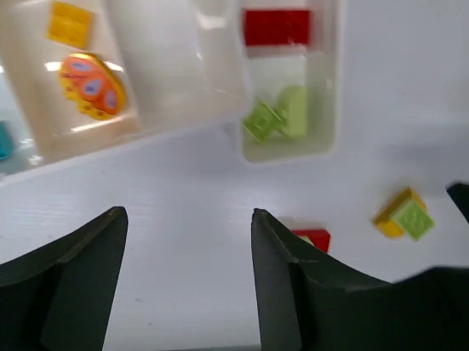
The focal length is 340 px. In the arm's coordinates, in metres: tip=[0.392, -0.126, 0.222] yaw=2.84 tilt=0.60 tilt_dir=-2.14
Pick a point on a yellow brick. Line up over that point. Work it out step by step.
Yellow brick: at (70, 24)
Spot straight below the gripper: (156, 133)
Error right in the picture ~ -0.071 m
Error up in the picture ~ 0.101 m
Picture right, in the arm's axes = (cos(yaw), sin(yaw)) = (cos(2.84), sin(2.84)) = (-0.955, 0.297)
Picture up, in the arm's axes = (-sin(yaw), cos(yaw)) = (-0.297, -0.955)
Move = error right * picture right + error up * picture up = -0.071 * (-0.955, 0.297) + 0.101 * (-0.297, -0.955) = (0.038, -0.118) m
Goal = tip + move = (0.392, -0.126) + (0.038, -0.118) = (0.430, -0.244) m
Length of the move = sqrt(0.038**2 + (-0.118)**2) = 0.124 m
Already lined up (within 0.02 m)? 0.124 >= 0.02, so no
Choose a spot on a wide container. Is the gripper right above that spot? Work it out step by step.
Wide container: at (154, 73)
Spot straight below the gripper: (156, 133)
Error right in the picture ~ 0.000 m
Error up in the picture ~ 0.061 m
Picture right, in the arm's axes = (cos(yaw), sin(yaw)) = (cos(2.84), sin(2.84)) = (-0.955, 0.297)
Picture up, in the arm's axes = (-sin(yaw), cos(yaw)) = (-0.297, -0.955)
Move = error right * picture right + error up * picture up = 0.000 * (-0.955, 0.297) + 0.061 * (-0.297, -0.955) = (-0.018, -0.058) m
Goal = tip + move = (0.392, -0.126) + (-0.018, -0.058) = (0.374, -0.184) m
Length of the move = sqrt((-0.018)**2 + (-0.058)**2) = 0.061 m
Lined up (within 0.02 m)? 0.061 >= 0.02, so no
